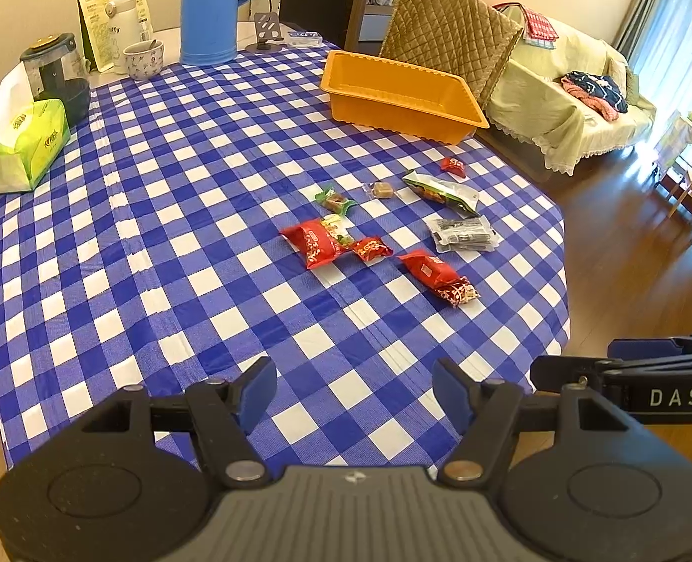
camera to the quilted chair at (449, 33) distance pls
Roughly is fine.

92 centimeters

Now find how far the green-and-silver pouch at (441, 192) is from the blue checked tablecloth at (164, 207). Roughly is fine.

35 centimeters

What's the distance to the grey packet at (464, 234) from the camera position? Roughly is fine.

42 centimeters

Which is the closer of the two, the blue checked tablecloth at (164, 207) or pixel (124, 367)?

pixel (124, 367)

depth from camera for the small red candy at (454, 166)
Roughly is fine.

52 centimeters

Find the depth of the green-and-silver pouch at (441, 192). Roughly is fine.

46 centimeters

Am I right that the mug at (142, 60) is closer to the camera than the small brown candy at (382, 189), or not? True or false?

false

